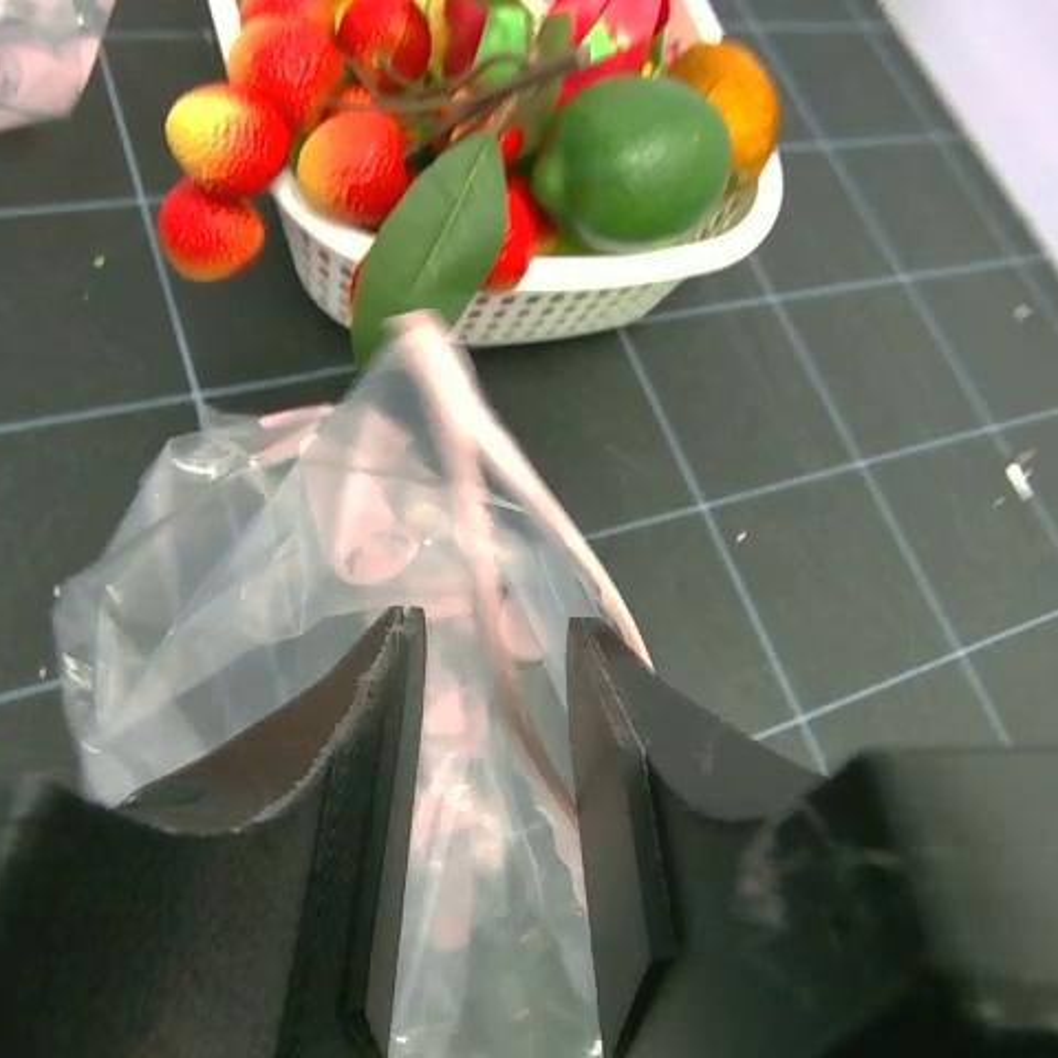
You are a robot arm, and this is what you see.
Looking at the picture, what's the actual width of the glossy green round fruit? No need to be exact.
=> about 69 mm
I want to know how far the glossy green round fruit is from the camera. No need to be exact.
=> about 313 mm
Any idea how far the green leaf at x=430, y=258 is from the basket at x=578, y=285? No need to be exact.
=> about 78 mm
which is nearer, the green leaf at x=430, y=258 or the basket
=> the green leaf
